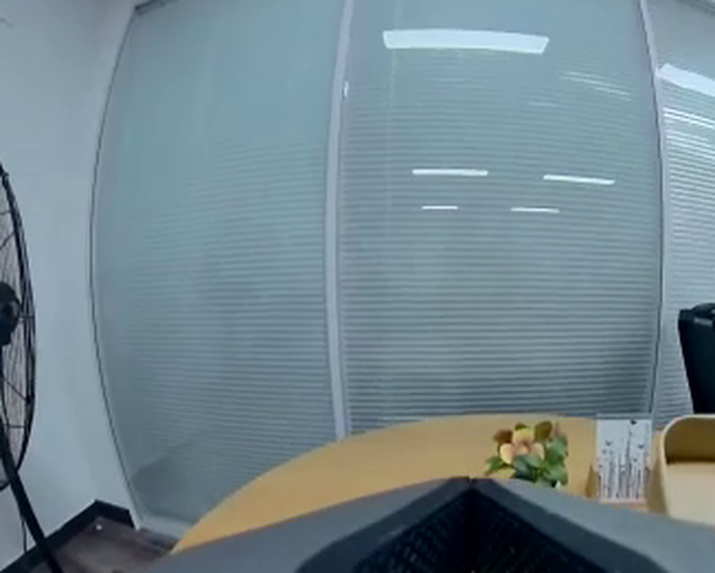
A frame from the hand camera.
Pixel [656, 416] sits 744 millimeters from the camera.
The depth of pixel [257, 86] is 1084 millimeters.
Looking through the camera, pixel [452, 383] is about 931 millimeters away.
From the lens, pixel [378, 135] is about 982 millimeters away.
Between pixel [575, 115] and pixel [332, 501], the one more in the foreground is pixel [332, 501].
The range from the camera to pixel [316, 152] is 1028 millimeters.
